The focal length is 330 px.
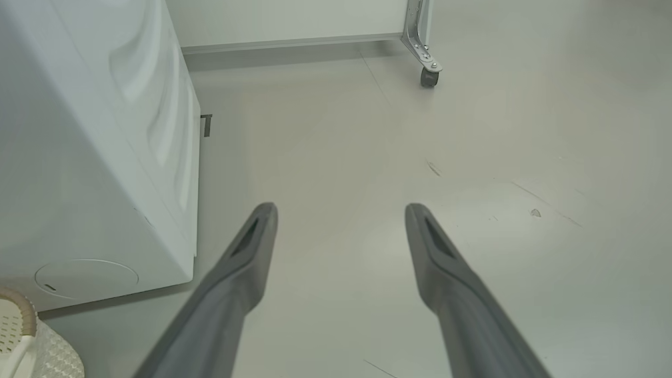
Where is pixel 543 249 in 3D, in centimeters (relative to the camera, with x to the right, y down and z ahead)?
(33.8, 9.8, 54.0)

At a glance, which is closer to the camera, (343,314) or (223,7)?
(343,314)

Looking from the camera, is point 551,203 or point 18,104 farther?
point 551,203

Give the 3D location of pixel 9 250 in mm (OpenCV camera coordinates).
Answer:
(-326, 62, 308)

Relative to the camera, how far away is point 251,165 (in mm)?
644

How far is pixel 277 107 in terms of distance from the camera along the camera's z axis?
2.548 feet

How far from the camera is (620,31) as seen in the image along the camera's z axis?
3.747 feet

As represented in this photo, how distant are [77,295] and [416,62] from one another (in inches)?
36.44

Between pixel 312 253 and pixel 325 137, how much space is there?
28.6 cm

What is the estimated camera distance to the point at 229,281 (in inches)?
2.95

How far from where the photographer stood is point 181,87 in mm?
562

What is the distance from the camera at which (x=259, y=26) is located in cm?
81.6

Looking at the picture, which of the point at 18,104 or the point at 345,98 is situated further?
the point at 345,98

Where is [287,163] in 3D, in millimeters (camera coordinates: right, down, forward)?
(-97, -50, 651)

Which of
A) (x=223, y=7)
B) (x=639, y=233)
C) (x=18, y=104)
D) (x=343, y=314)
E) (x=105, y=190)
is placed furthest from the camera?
(x=223, y=7)

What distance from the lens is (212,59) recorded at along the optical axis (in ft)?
3.019

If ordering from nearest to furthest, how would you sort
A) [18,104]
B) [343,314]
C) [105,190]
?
1. [18,104]
2. [105,190]
3. [343,314]

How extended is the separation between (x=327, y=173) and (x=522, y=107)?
1.759 feet

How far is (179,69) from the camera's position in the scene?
57.2cm

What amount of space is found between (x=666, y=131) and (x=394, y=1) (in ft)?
2.396

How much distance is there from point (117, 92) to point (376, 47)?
848 mm

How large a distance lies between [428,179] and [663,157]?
54.0 centimetres

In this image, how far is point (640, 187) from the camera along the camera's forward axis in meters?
0.637
